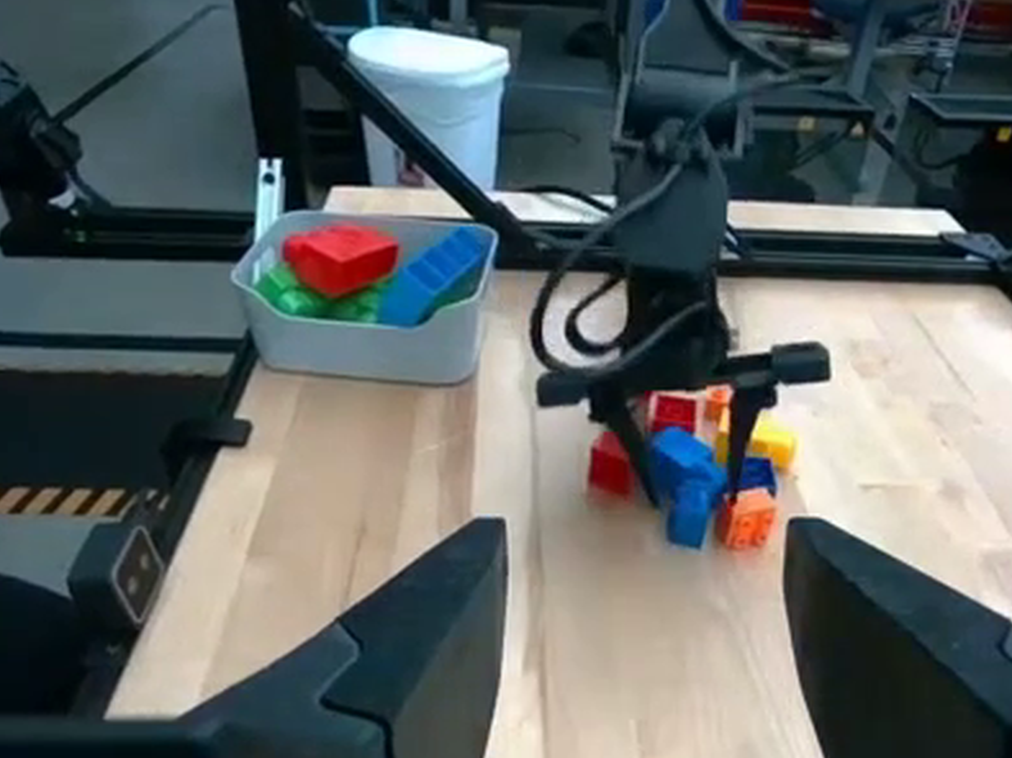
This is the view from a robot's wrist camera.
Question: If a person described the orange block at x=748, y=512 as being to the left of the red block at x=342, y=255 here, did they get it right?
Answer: no

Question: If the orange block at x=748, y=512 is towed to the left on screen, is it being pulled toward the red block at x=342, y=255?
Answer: yes

